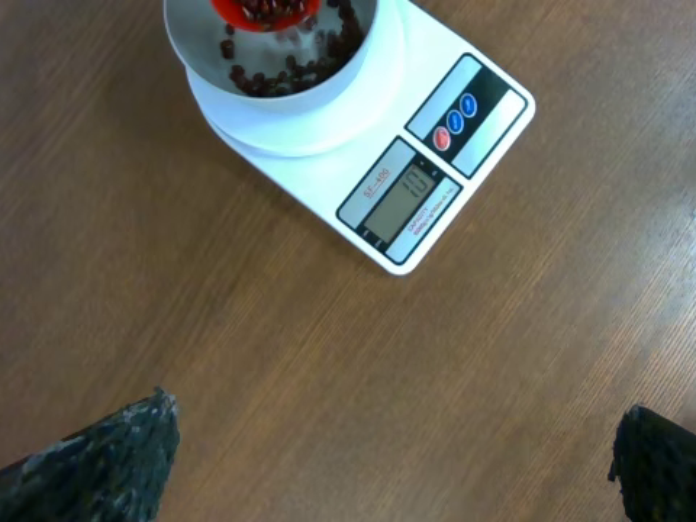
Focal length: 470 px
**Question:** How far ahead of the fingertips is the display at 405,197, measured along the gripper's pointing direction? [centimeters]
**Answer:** 22.6

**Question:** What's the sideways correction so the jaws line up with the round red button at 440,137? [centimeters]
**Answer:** right by 2.4

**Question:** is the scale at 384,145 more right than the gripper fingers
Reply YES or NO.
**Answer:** NO.

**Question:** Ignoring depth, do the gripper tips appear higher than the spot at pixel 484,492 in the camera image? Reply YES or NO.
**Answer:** YES.

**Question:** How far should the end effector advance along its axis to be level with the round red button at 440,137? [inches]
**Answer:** 9.7

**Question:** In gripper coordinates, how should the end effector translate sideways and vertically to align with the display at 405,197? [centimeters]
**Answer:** right by 0.1 / down by 2.6

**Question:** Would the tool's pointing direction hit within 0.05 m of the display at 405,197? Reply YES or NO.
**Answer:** YES.

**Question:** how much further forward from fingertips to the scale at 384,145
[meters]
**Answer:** 0.241

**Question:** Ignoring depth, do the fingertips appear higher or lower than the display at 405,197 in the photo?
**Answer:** Lower.

